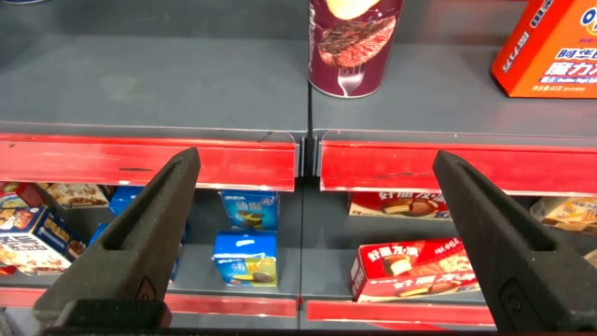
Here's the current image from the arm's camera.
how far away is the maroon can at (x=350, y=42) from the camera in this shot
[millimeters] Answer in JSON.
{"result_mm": 215}
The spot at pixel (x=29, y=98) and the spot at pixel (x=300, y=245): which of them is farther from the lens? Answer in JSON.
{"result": "spot at pixel (x=300, y=245)"}
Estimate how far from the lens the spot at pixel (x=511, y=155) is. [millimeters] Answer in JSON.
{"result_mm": 228}
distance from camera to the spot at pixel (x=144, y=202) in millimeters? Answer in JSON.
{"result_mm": 90}
